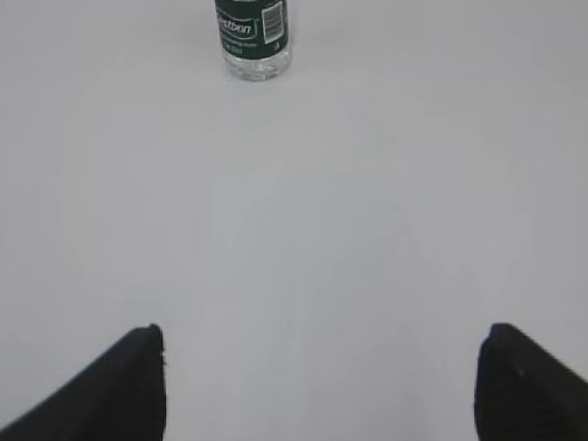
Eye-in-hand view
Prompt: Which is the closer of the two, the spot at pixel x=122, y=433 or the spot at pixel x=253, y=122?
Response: Closer: the spot at pixel x=122, y=433

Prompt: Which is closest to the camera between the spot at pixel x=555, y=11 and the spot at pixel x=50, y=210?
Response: The nearer one is the spot at pixel x=50, y=210.

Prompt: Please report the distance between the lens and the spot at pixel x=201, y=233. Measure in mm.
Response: It's 420mm away.

